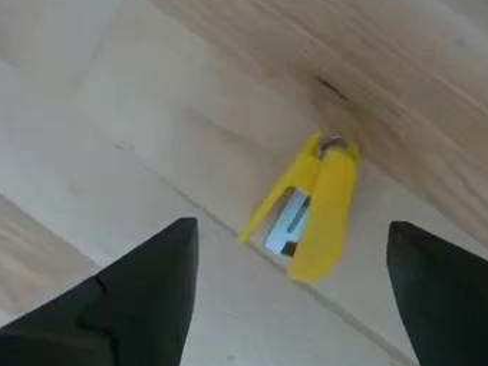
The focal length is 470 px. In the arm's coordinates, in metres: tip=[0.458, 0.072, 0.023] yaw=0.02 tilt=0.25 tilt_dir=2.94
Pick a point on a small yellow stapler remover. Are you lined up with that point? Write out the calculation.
Small yellow stapler remover: at (305, 237)
Spot straight below the gripper: (306, 212)
Offset right in the image ≈ 0.000 m
Offset up in the image ≈ -0.007 m
Image right, in the arm's axes = (cos(yaw), sin(yaw)) = (cos(0.02), sin(0.02)) = (1.000, 0.020)
Image up, in the arm's axes = (-sin(yaw), cos(yaw)) = (-0.020, 1.000)
Move = offset right × image right + offset up × image up = 0.000 × (1.000, 0.020) + (-0.007) × (-0.020, 1.000) = (0.000, -0.007) m
New position = tip + move = (0.458, 0.072) + (0.000, -0.007) = (0.458, 0.065) m
Distance to move = √(0.000² + (-0.007)²) = 0.007 m
Lined up (within 0.02 m)? 0.007 < 0.02, so yes
